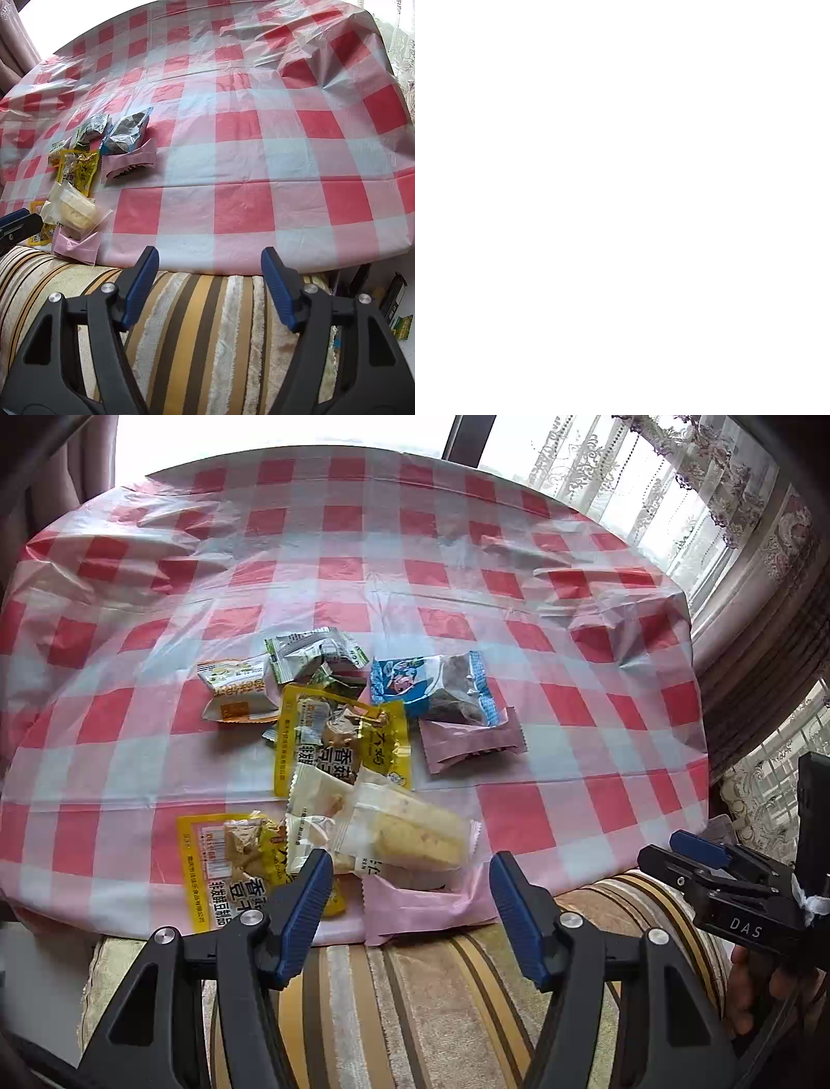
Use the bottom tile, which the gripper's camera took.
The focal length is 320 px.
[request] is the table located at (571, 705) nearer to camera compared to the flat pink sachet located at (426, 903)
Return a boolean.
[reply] false
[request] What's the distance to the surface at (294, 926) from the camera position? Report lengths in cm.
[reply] 7.4 centimetres
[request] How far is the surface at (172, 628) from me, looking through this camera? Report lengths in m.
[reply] 0.239 metres
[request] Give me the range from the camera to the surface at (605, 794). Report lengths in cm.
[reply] 25.1 centimetres
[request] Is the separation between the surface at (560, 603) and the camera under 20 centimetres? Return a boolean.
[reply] false
